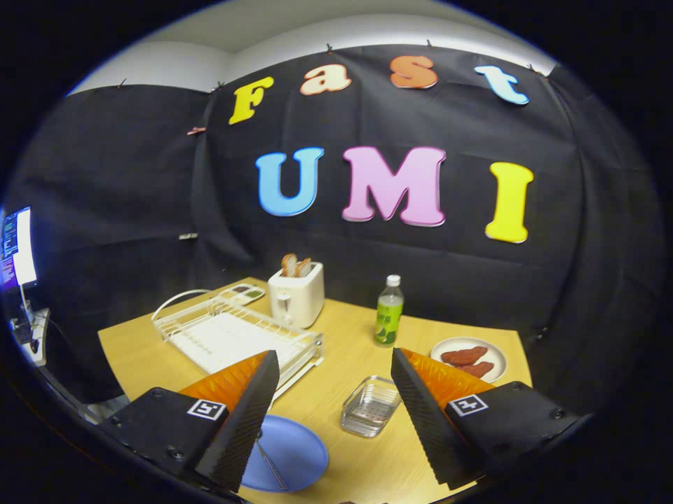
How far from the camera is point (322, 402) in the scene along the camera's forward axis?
349 mm

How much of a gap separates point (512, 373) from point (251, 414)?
57.4 centimetres

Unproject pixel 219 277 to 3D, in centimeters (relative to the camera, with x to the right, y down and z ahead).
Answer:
(-64.1, 15.4, 113.2)

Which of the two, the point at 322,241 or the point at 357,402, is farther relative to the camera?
the point at 322,241

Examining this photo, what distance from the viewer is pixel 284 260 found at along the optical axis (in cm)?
65.5

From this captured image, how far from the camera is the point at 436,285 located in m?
0.73

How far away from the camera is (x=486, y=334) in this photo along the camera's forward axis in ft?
1.74

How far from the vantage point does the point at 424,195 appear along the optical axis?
2.209 feet

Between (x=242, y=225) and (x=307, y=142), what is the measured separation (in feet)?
1.67

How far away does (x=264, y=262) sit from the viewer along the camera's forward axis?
99.0 cm

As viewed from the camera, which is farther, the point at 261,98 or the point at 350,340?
the point at 261,98

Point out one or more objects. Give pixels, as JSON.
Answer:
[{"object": "blue plate", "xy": [295, 455]}]

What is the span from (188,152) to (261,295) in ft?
3.24

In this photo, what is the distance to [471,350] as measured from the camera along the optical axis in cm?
45.0

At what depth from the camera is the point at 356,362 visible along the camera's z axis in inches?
18.74

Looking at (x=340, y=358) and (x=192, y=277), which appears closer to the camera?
(x=340, y=358)

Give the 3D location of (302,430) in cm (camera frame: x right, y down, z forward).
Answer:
(-5.5, 32.5, 25.2)

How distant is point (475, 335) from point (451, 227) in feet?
1.28
